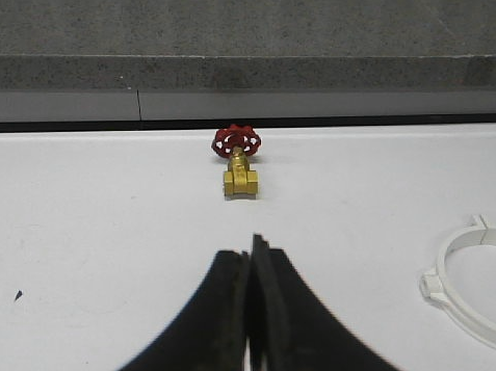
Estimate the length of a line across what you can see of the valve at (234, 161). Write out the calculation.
Actual span ≈ 7.3 cm
Edge pixels: (232, 195), (237, 126)
Span in the image = √((237 − 232)² + (195 − 126)²) = 69 px
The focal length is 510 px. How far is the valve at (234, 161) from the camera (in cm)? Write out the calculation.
Depth = focal length × actual span / span in the image = 510 × 7.3 / 69 = 54.0 cm
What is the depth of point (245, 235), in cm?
47.3
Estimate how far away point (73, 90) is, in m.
0.557
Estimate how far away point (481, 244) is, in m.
0.475
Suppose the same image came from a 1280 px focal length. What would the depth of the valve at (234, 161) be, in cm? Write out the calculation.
Depth = focal length × actual span / span in the image = 1280 × 7.3 / 69 = 135.4 cm
